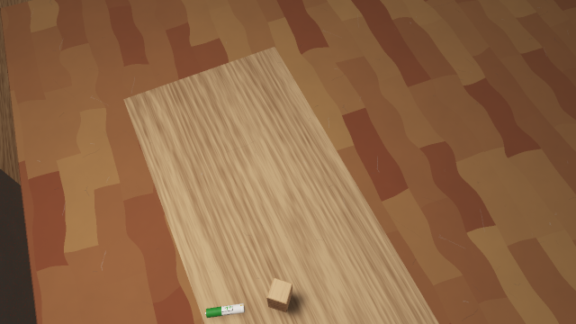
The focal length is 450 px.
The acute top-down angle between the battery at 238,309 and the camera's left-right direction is 8 deg.
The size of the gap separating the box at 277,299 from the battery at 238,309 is 1.1 inches.
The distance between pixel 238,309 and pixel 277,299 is 2.5 inches.
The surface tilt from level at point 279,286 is 0 deg.
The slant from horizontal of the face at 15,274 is 90 deg.
